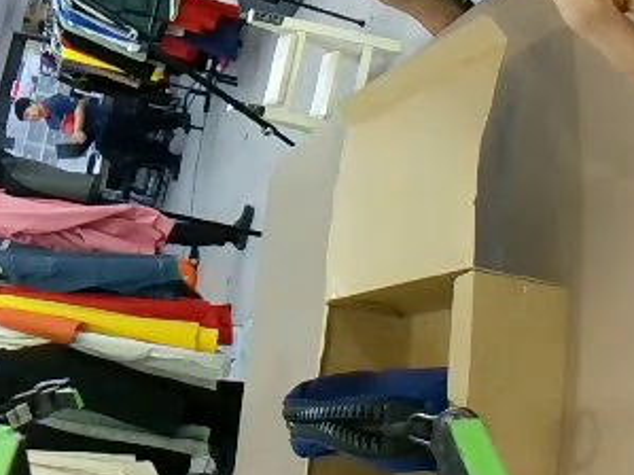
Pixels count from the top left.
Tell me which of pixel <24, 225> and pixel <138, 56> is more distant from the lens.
pixel <138, 56>
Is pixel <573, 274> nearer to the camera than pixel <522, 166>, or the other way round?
pixel <573, 274>
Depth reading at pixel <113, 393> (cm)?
206
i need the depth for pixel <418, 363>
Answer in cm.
70
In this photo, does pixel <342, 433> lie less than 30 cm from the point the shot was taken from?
no
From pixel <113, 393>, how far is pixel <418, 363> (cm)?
155
